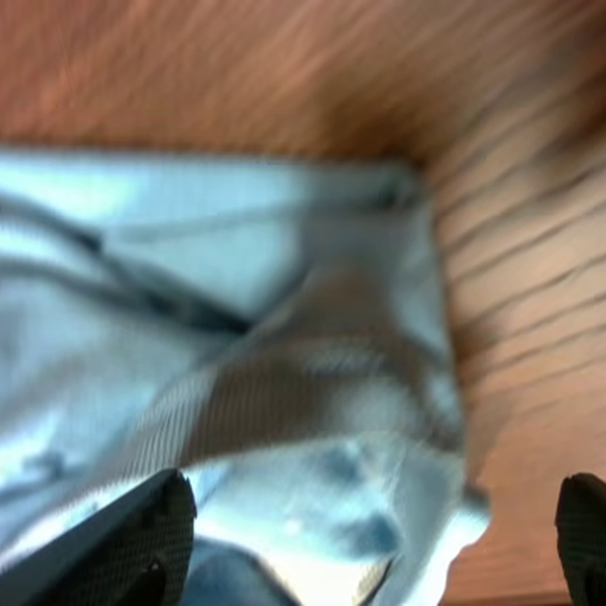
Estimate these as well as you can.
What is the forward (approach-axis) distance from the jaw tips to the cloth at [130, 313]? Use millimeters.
59
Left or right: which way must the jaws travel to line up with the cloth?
left
